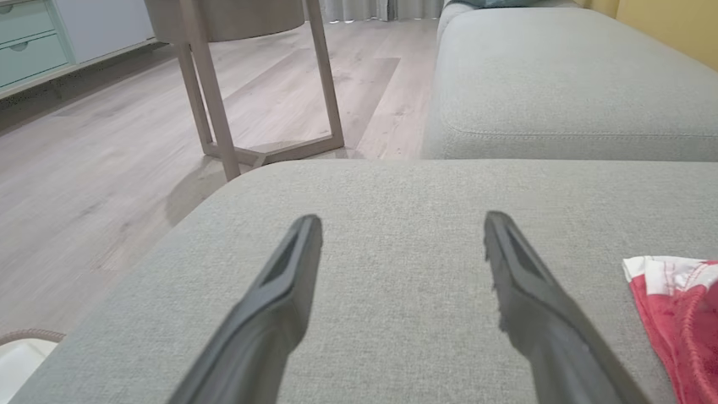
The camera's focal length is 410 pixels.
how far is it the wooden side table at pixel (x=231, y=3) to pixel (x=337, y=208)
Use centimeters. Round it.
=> 72
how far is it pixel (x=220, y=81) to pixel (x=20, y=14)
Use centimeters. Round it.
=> 83
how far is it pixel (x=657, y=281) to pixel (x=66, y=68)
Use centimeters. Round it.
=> 249
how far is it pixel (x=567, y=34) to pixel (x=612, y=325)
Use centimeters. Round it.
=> 95
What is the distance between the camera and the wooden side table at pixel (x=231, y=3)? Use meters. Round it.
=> 0.90
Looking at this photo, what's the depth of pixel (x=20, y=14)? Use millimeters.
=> 1804
